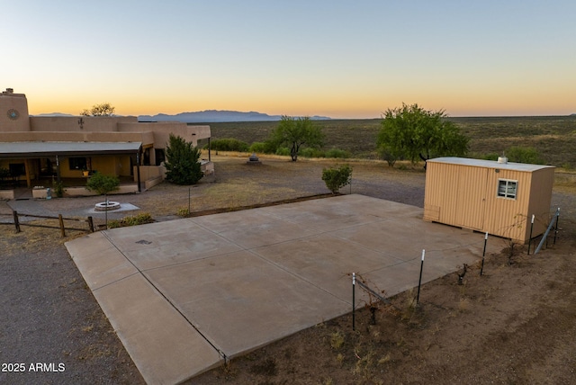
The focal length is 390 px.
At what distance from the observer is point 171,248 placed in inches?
464

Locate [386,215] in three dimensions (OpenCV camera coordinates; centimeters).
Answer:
(406, 94, 1609)

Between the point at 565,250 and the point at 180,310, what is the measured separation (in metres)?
11.0

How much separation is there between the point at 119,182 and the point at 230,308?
17106 millimetres

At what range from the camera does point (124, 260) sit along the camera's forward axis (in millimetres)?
10742

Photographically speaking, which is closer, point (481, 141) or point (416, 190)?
point (416, 190)

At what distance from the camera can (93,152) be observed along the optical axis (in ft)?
72.6

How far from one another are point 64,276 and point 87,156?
1459 centimetres

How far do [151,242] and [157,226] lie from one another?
206 cm

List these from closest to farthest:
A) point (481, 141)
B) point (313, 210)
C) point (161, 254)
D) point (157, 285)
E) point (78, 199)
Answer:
1. point (157, 285)
2. point (161, 254)
3. point (313, 210)
4. point (78, 199)
5. point (481, 141)

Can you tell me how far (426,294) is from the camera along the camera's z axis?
864 centimetres

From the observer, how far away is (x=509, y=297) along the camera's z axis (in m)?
8.43

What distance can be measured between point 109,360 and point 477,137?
82.5 meters

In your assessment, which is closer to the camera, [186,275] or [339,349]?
[339,349]

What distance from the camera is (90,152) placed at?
22078 millimetres

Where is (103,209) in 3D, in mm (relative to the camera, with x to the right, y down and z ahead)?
(-8192, 737, 17312)

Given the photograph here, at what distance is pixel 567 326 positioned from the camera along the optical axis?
23.6ft

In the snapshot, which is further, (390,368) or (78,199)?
(78,199)

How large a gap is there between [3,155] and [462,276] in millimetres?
22513

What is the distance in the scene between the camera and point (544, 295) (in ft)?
27.8

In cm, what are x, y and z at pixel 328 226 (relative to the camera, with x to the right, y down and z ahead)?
(148, 124, 1441)

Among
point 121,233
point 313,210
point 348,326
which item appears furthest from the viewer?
point 313,210

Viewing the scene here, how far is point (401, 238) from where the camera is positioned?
12.9m
